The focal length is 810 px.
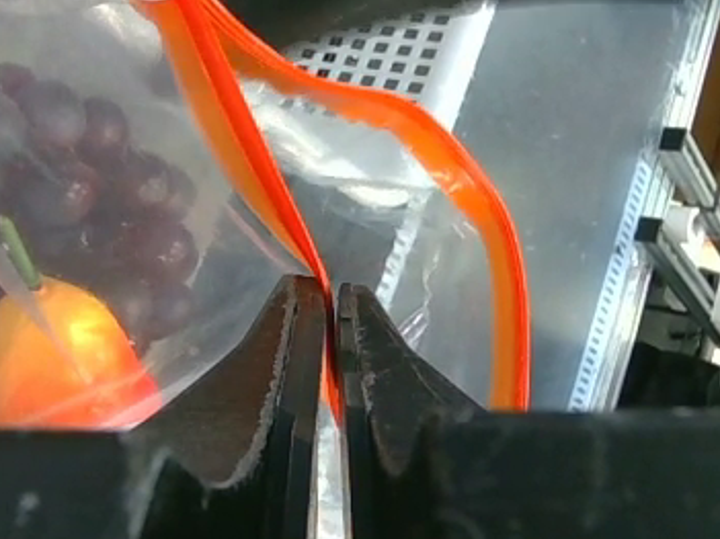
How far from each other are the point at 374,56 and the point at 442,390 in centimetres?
35.1

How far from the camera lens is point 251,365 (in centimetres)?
10.3

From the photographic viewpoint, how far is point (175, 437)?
0.260 feet

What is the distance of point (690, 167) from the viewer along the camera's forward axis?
0.965 metres

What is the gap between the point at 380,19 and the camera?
179 millimetres

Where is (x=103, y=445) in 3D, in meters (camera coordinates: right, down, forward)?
(-0.011, 0.007, 0.035)

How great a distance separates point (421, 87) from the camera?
0.405 metres

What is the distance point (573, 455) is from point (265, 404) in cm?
5.8

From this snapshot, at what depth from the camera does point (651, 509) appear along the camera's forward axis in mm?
34

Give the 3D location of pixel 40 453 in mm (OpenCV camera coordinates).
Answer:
(-14, 8, 35)

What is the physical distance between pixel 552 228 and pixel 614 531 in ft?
2.418

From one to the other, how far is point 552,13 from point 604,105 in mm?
145

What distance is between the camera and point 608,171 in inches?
32.65

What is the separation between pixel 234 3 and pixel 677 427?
0.176 metres

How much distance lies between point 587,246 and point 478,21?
1.468 ft

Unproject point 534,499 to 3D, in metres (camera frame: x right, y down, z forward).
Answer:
(0.007, 0.009, 0.034)

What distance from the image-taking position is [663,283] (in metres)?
1.043

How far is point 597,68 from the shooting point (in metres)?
0.775
